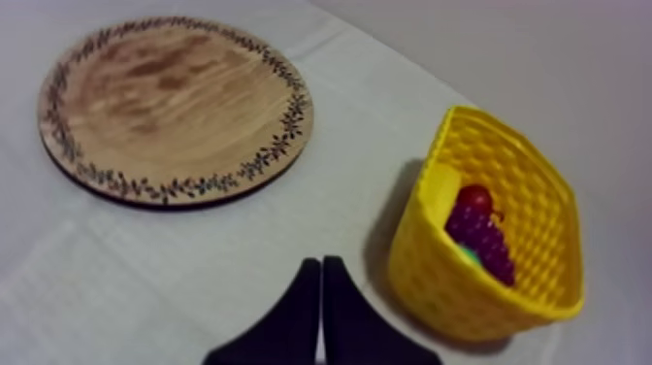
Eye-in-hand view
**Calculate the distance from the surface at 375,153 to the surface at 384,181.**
3.9 centimetres.

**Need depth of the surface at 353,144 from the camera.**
42.1 centimetres.

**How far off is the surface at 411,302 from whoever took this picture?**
29.4 centimetres.

